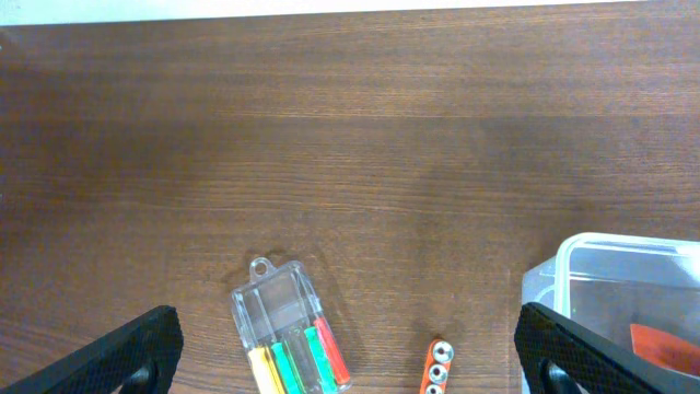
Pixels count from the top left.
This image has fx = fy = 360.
The lateral correction needed for the container @ (618, 280) is to the right.
To point right at the screwdriver case @ (295, 359), I need to shift 46 mm left and 180 mm down.
Looking down the gripper's axis, the fingertips are behind the container @ (618, 280) by 167 mm.
The screwdriver case @ (295, 359) lies ahead of the gripper tips, along the gripper axis, by 137 mm.
